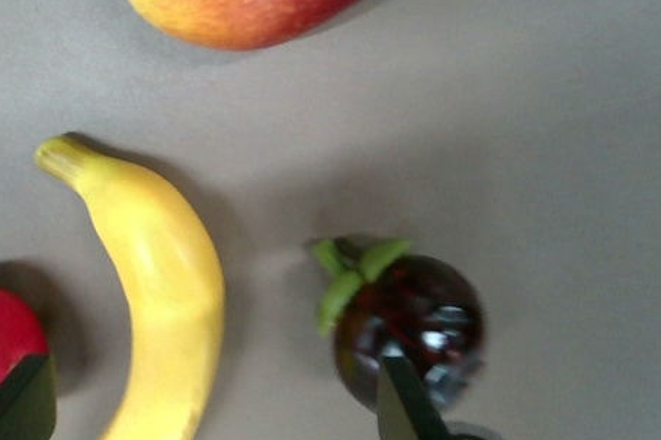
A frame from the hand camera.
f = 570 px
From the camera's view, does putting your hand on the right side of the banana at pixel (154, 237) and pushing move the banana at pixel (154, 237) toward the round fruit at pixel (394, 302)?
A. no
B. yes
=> A. no
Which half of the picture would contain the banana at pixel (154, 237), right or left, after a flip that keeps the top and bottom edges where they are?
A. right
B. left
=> A. right
